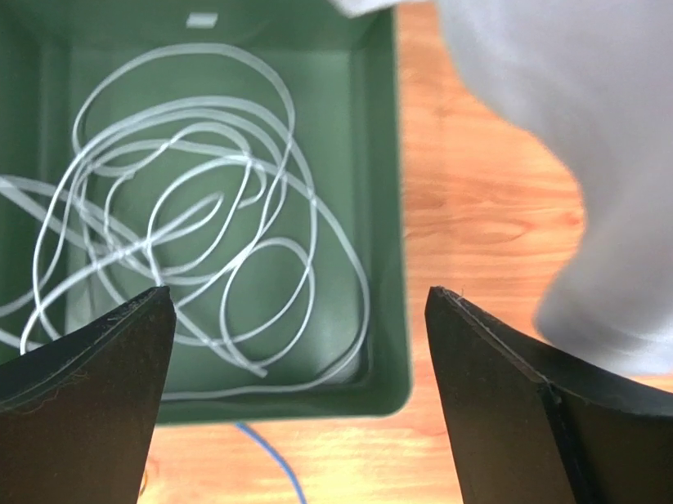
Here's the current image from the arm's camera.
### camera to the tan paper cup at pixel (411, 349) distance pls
no tan paper cup visible

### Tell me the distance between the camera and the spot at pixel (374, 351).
0.283 m

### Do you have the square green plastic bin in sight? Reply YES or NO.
YES

